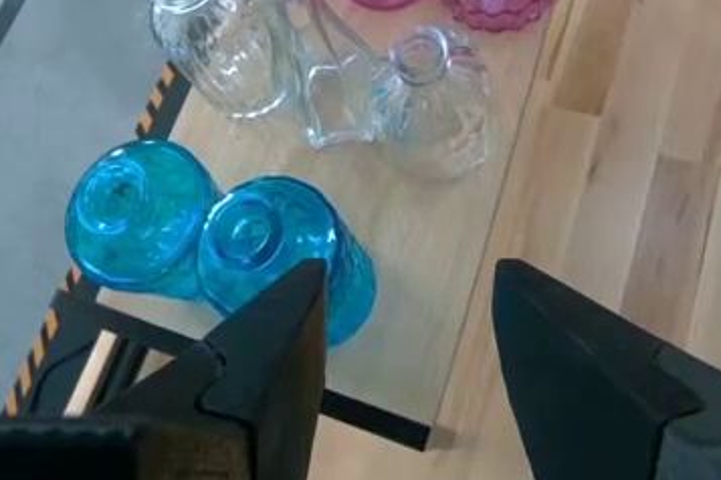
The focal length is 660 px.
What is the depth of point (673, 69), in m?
0.496
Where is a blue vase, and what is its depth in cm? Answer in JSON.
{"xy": [146, 192], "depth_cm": 27.7}
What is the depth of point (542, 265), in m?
0.463
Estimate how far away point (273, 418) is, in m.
0.064
